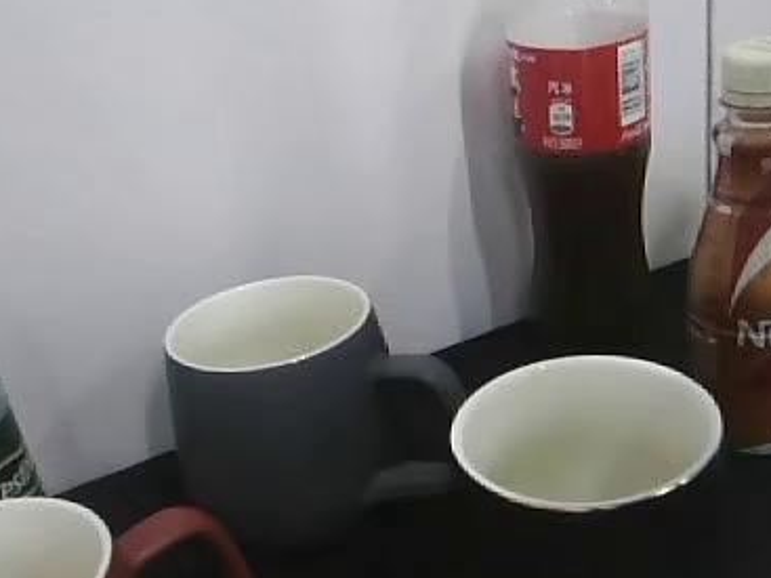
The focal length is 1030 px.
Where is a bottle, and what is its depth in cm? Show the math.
Position in the image: (763, 280)
Edges: (761, 38), (761, 452)
Apparent span = 452 - 38 = 414 px
True span ≈ 15.6 cm
Depth = focal length · true span / apparent span = 1030 · 15.6 / 414 = 38.8 cm
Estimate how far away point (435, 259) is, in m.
0.487
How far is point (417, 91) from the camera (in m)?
0.448
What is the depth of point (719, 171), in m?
0.388
